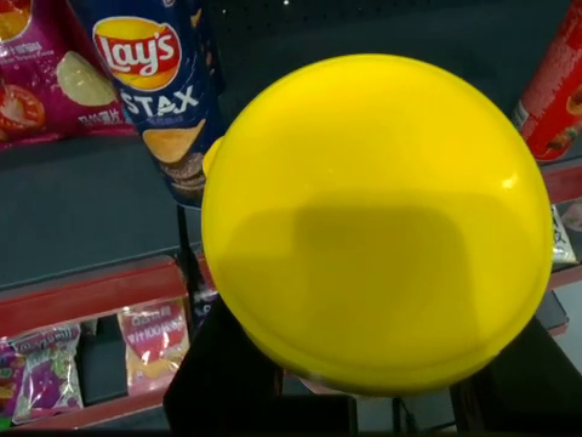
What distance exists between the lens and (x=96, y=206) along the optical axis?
0.386m

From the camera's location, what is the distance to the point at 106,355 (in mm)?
715

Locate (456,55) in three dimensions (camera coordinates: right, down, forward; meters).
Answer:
(0.205, -0.200, 0.471)

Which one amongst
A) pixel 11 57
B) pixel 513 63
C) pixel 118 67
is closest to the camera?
pixel 118 67

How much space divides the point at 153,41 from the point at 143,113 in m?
0.056

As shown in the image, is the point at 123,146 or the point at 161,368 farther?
the point at 161,368

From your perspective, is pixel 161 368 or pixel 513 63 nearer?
pixel 513 63

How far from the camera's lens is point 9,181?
1.364ft

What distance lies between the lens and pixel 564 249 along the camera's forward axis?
0.761m

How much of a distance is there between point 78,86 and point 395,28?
375 millimetres

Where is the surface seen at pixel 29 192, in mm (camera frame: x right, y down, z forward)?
(-248, -25, 405)

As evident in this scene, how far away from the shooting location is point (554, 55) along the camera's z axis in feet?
1.041

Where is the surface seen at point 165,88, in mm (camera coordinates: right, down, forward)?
(-77, -82, 259)

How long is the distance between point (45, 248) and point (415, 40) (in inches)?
18.29

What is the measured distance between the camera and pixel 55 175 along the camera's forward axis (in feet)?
1.356

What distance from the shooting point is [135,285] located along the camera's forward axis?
0.353 m

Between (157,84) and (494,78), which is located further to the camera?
(494,78)

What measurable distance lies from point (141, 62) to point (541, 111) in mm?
335

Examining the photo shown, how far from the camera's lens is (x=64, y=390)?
67.0cm

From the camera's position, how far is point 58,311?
357 mm

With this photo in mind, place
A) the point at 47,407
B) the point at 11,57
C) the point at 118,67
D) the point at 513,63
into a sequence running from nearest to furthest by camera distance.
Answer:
the point at 118,67 → the point at 11,57 → the point at 513,63 → the point at 47,407

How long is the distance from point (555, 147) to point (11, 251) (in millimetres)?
511
